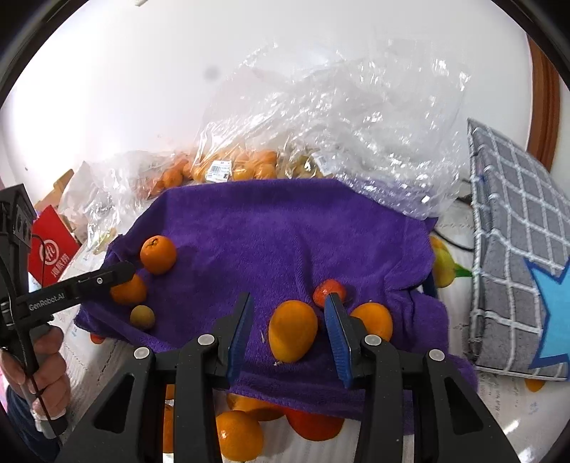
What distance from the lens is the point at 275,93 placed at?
0.291 meters

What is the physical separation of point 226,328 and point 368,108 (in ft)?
0.857

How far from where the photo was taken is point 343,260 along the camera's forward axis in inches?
7.44

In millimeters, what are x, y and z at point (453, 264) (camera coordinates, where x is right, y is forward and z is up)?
(160, 168, -22)

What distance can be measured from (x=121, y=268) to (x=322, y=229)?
20.0 centimetres

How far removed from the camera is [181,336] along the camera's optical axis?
0.157 meters

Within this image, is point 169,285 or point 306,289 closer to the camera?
point 306,289

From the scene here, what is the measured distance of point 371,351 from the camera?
0.225 ft

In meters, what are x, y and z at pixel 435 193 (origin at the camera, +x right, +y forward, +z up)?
(0.138, 0.170, 0.046)

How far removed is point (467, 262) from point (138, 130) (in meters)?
0.703

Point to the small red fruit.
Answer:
(326, 290)

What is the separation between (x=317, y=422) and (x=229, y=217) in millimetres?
237

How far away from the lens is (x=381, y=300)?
15.2 cm

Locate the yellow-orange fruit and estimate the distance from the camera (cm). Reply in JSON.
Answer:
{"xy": [293, 329], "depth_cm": 12.6}

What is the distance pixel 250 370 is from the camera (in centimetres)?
13.2

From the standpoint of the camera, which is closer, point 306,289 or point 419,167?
point 306,289

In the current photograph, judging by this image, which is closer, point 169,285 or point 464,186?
point 169,285

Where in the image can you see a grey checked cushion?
[517, 249]

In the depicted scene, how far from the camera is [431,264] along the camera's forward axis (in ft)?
0.439

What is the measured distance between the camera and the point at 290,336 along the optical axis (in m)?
0.124
